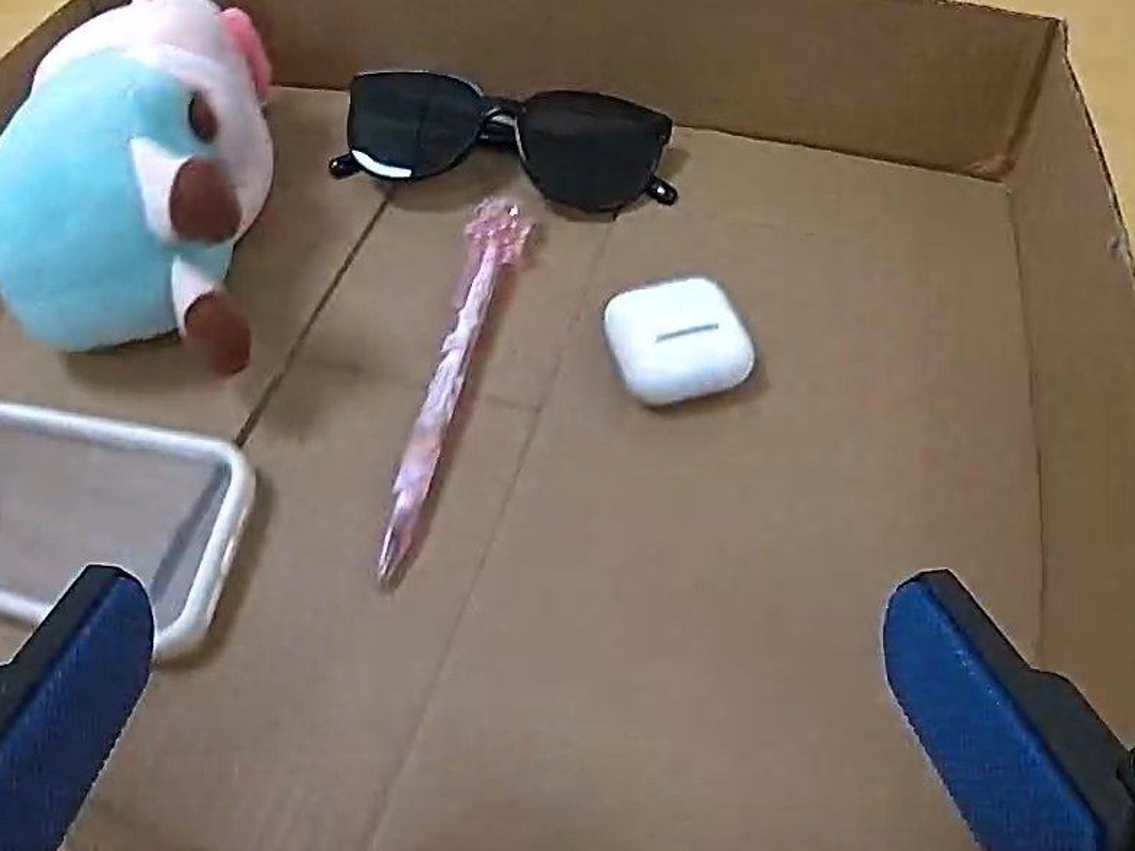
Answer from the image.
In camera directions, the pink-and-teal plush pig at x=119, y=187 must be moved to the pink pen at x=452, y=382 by 103 mm to the right, 62 mm down and 37 mm forward.
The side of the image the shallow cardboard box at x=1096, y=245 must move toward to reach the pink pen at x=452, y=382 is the left.
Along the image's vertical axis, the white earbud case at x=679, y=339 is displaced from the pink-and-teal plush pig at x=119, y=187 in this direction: down.
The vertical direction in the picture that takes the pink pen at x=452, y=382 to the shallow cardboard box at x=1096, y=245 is up.
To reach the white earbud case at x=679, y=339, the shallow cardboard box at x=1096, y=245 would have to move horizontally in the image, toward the left.
